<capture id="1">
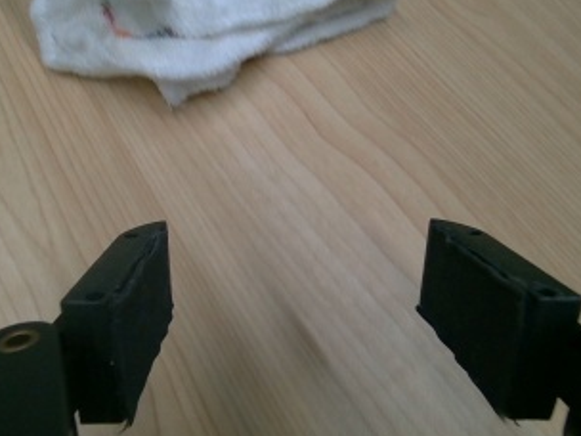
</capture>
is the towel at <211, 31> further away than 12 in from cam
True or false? False
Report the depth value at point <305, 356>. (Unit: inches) 5.3 in
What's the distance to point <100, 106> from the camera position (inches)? 6.0 in
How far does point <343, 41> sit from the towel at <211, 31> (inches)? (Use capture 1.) 2.6 in
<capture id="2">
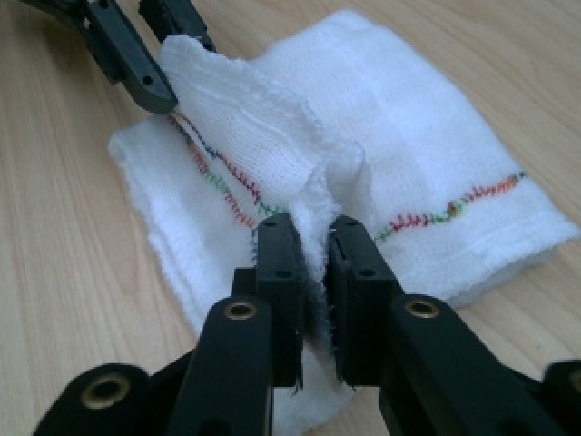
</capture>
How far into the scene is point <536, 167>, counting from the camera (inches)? 7.1 in
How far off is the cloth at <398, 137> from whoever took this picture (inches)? 5.7 in
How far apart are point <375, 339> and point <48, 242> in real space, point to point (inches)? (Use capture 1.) 4.4 in
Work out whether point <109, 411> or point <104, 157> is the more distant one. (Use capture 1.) Point <104, 157>
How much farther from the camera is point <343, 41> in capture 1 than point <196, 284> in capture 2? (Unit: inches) 2.6 in
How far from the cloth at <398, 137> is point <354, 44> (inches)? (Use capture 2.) 2.0 in
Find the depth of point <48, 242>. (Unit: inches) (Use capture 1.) 5.0 in
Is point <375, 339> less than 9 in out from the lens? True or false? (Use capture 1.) True
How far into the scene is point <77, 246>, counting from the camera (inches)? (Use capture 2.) 6.1 in
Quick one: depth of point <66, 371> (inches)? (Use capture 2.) 5.1 in
